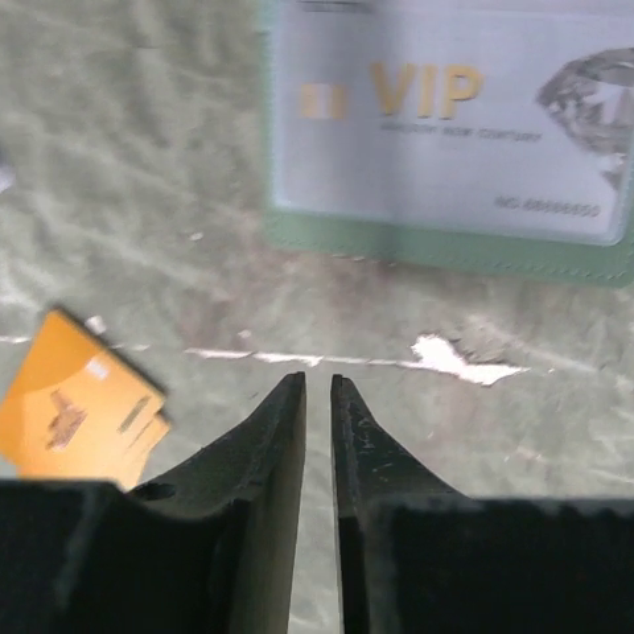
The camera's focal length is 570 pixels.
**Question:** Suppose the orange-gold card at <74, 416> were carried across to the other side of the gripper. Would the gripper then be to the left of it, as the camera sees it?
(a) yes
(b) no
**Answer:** a

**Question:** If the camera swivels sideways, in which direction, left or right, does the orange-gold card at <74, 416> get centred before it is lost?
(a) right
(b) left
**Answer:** b

